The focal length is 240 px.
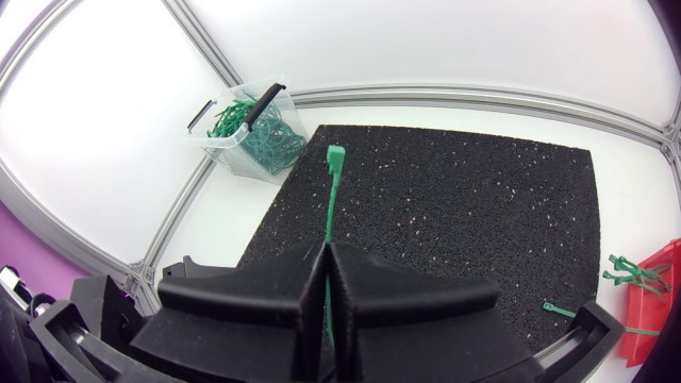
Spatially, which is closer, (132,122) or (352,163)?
(352,163)

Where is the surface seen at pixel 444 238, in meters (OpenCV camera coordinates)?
(0.158, 0.083, 0.304)

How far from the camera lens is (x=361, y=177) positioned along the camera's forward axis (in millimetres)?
432

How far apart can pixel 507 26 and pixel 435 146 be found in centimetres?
27.8

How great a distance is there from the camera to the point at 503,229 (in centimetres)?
26.8

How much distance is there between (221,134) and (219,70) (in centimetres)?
34.7

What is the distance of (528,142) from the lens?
0.315 metres

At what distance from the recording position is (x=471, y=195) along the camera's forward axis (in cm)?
32.0

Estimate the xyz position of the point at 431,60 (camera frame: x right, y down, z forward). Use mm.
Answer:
(210, -249, 430)

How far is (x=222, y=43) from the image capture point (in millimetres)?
629

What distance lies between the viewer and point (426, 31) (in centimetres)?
37.9

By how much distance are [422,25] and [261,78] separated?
529 millimetres

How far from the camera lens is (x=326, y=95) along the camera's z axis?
611 mm

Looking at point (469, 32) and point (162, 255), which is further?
point (162, 255)

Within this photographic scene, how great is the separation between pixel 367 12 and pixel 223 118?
396 millimetres

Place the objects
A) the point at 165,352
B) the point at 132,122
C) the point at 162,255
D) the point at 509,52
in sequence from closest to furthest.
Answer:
the point at 165,352 < the point at 509,52 < the point at 132,122 < the point at 162,255

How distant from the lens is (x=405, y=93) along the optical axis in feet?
1.598

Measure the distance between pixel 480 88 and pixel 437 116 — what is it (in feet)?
0.375

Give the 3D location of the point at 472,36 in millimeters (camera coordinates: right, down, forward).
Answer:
(266, -268, 337)

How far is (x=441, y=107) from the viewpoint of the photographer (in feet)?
1.527

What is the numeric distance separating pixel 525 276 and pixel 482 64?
0.391 metres

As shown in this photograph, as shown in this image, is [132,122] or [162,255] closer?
[132,122]

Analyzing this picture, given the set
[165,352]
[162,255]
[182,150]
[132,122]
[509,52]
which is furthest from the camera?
[182,150]
